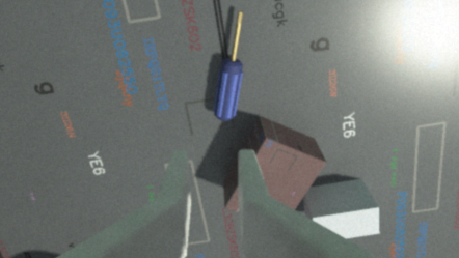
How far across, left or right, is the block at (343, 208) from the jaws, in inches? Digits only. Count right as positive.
5.1
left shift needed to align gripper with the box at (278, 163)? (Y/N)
N
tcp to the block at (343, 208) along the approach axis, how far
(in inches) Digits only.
9.0
